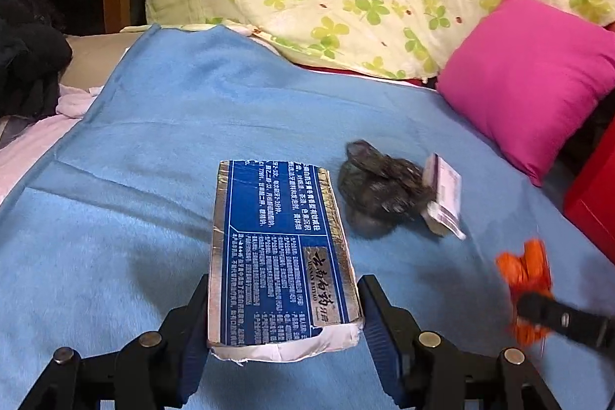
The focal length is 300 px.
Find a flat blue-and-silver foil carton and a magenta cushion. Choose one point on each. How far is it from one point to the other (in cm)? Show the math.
Flat blue-and-silver foil carton: pixel (282, 260), depth ≈ 11.2 cm
Magenta cushion: pixel (533, 87), depth ≈ 34.8 cm
Offset across the image ≈ 46.1 cm
Depth offset = 34.8 - 11.2 = 23.6 cm
Total distance = √(offset across the image² + depth offset²) = √(46.1² + 23.6²) = 51.8 cm
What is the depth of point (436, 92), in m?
0.640
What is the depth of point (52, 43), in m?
0.393
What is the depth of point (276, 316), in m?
0.098
